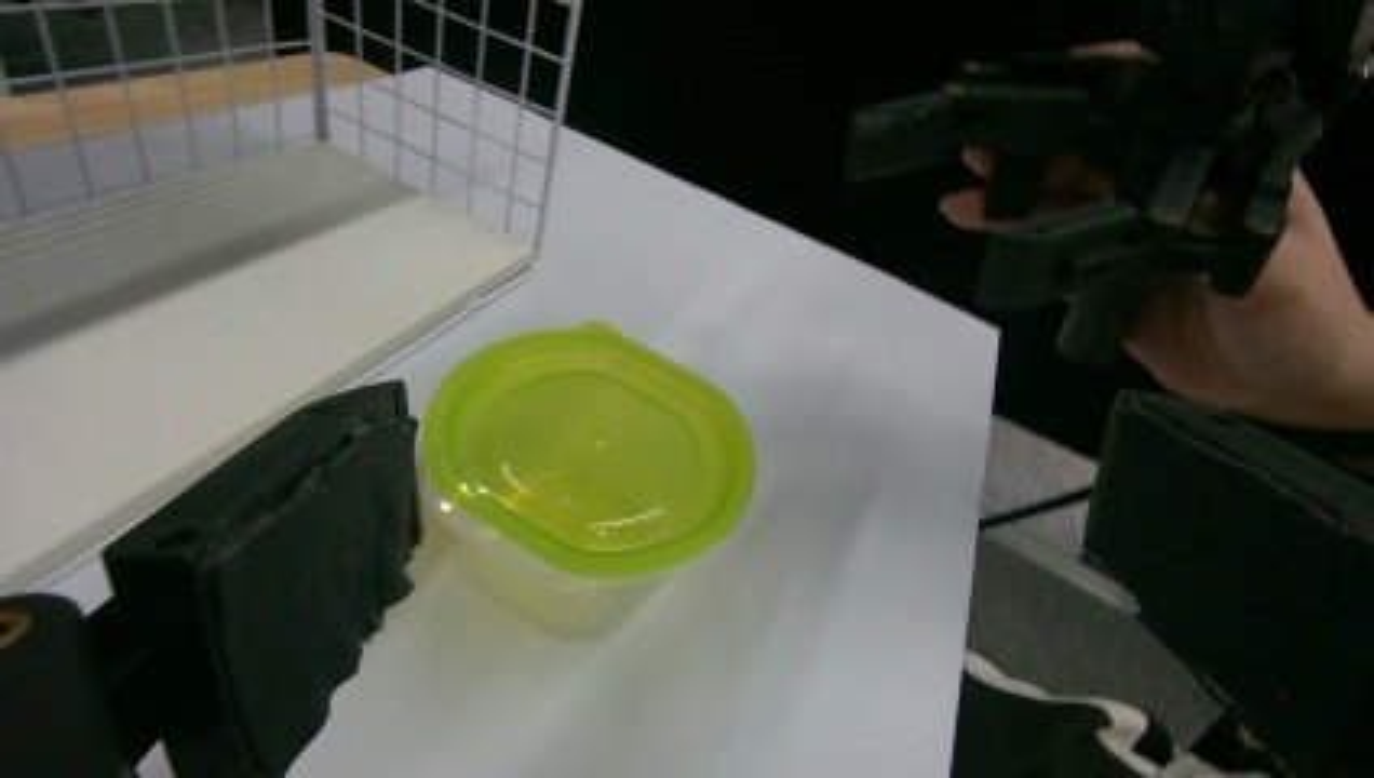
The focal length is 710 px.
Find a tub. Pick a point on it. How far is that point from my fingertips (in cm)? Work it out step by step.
Where the fingertips would meet: pixel (747, 436), depth ≈ 11.4 cm
Tub: pixel (591, 465), depth ≈ 22.4 cm
Forward = object depth - fingertip depth = 22.4 - 11.4 = 11.0 cm
Right of the fingertips ≈ -4.0 cm
Down from the fingertips ≈ 1.6 cm
Straight-line distance = √(forward² + right² + down²) = √(11.0² + (-4.0)² + 1.6²) = 11.8 cm
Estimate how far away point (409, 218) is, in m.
0.378
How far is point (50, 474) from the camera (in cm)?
21.6
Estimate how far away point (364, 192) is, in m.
0.385
